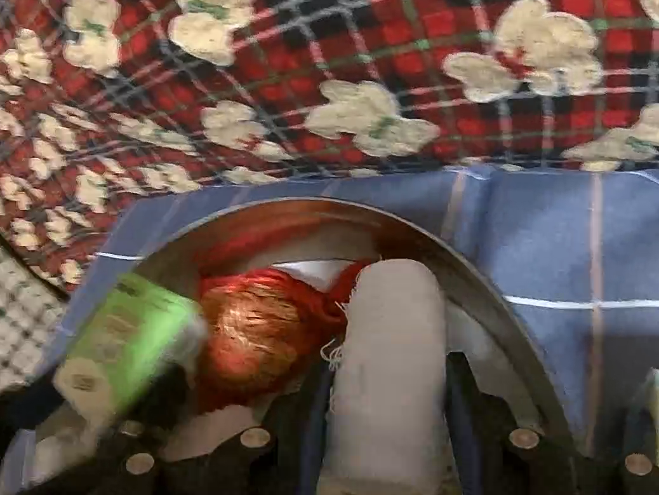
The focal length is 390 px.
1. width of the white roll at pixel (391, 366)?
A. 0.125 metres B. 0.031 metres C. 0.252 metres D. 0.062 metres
B.
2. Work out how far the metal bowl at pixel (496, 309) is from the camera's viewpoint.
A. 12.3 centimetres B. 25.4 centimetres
A.
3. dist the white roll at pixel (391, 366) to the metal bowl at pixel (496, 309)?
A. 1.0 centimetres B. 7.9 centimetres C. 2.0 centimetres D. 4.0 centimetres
D.
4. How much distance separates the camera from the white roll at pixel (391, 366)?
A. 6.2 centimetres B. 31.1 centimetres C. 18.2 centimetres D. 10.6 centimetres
D.
